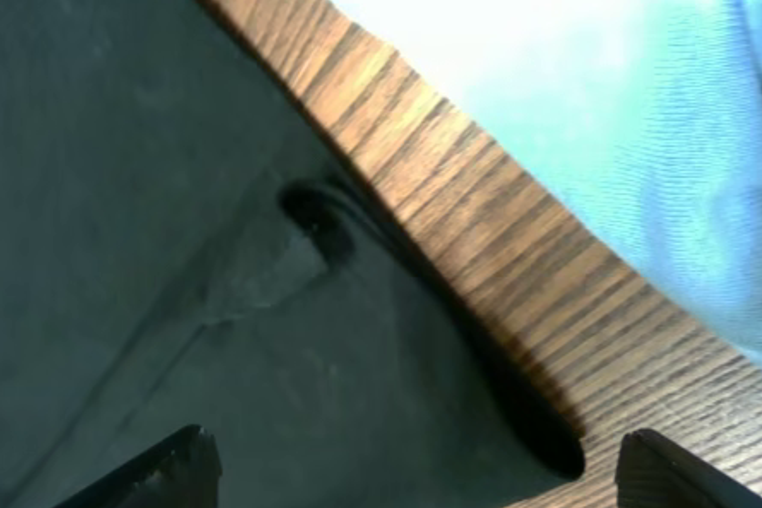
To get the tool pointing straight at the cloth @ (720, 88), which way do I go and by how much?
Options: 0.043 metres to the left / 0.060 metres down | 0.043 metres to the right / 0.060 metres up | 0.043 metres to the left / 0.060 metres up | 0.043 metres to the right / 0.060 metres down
0.043 metres to the right / 0.060 metres up

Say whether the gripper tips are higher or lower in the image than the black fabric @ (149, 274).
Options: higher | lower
lower

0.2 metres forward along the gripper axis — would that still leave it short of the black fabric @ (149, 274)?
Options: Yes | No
No

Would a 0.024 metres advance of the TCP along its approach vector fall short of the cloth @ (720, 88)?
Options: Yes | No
No

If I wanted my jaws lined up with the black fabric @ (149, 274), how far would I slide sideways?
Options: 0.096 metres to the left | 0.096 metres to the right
0.096 metres to the left

